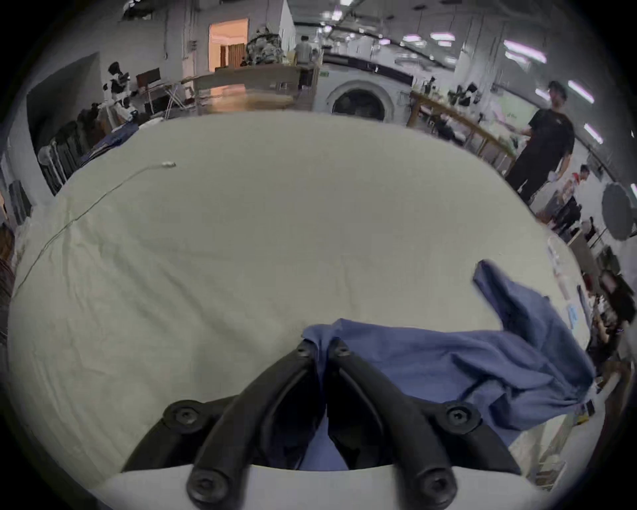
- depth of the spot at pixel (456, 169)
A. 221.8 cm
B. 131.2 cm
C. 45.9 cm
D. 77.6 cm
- C
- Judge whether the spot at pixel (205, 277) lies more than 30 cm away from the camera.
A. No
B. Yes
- A
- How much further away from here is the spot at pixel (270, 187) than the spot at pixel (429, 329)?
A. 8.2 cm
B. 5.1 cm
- A
